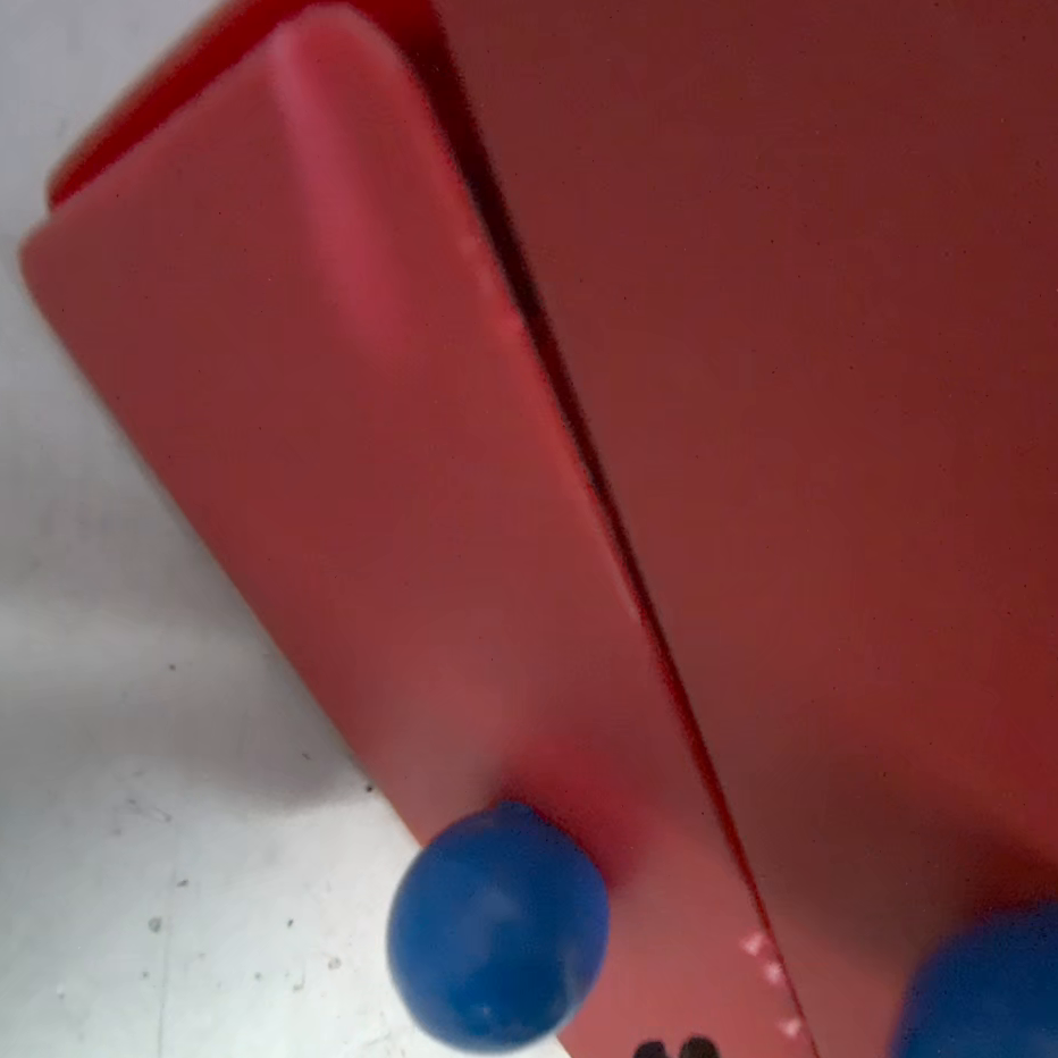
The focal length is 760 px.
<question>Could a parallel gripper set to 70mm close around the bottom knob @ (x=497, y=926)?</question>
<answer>Yes</answer>
